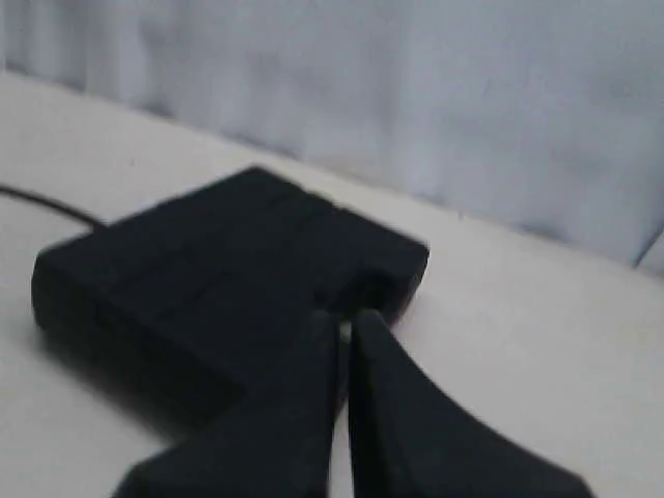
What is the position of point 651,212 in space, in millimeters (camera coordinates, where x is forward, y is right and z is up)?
(702, 435, 21)

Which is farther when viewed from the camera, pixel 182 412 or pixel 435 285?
pixel 435 285

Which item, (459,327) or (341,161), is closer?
(459,327)

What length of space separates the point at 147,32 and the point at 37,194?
1.070 ft

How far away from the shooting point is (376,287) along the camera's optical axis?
385 mm

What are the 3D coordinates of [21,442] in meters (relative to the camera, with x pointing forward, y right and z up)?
(0.272, -0.163, -0.113)

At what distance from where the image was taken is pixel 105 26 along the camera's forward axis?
69.0 cm

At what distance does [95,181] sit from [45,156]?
64mm

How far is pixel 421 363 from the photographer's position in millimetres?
413

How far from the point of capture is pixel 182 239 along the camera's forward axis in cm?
35.6

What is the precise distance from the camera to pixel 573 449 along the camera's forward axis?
1.250ft

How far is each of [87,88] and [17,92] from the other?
10.2 cm

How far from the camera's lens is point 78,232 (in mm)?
431

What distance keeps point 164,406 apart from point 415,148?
512 mm

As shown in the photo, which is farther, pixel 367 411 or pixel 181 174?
pixel 181 174

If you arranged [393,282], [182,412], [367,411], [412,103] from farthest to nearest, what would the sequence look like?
[412,103] → [393,282] → [182,412] → [367,411]

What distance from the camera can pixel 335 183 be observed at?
657 mm

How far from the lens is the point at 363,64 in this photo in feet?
2.184

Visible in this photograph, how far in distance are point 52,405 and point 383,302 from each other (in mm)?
221

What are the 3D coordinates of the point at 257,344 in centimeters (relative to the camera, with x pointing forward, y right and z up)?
(29.1, -4.1, -6.7)

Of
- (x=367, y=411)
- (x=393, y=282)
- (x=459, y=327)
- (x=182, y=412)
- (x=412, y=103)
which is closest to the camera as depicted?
(x=367, y=411)

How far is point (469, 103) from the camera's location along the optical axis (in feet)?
2.197

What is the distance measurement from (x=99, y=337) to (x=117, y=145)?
13.38 inches
